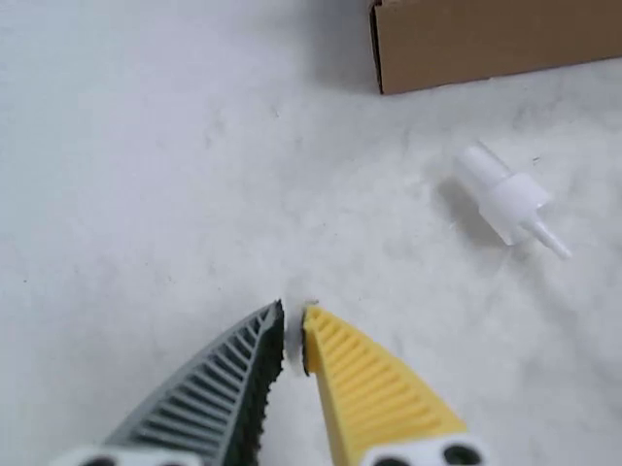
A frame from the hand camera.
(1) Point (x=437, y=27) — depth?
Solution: 196 millimeters
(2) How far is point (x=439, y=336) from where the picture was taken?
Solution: 166 millimeters
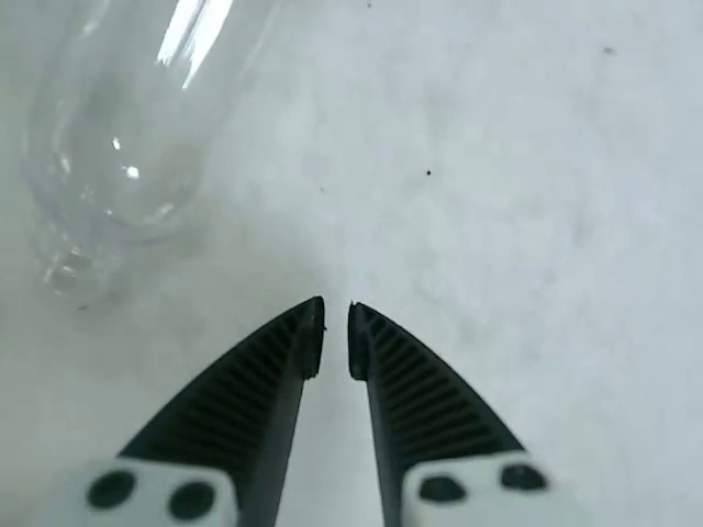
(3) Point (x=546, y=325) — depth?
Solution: 147 millimeters
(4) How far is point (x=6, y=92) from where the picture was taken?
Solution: 127 millimeters
